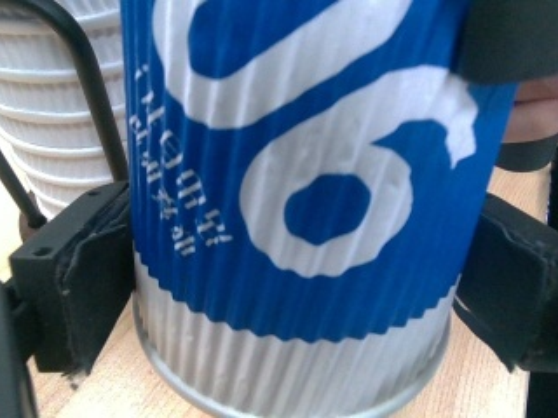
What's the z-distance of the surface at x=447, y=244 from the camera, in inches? 2.4 in
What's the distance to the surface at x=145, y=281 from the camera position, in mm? 75 mm
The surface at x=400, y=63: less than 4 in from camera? Yes
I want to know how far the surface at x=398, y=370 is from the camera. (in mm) 73 mm
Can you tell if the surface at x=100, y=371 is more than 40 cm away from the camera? No
